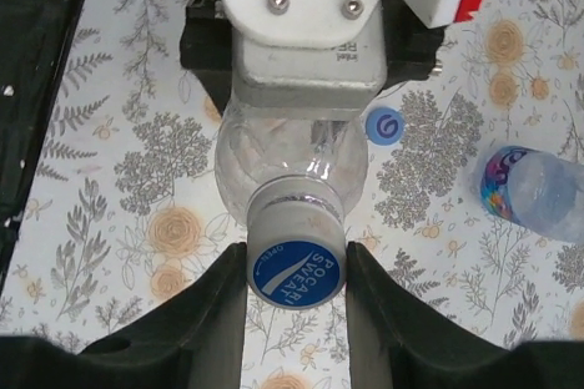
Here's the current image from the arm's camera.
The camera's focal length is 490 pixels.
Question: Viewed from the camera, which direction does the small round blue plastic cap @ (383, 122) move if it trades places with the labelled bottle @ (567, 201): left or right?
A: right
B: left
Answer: A

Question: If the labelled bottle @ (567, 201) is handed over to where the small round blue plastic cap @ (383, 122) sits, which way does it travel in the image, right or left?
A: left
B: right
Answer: A

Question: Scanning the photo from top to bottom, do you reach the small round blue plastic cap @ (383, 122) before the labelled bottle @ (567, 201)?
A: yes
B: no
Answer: A

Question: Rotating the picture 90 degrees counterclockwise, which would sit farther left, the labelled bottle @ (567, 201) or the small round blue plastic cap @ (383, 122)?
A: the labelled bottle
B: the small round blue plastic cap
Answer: B

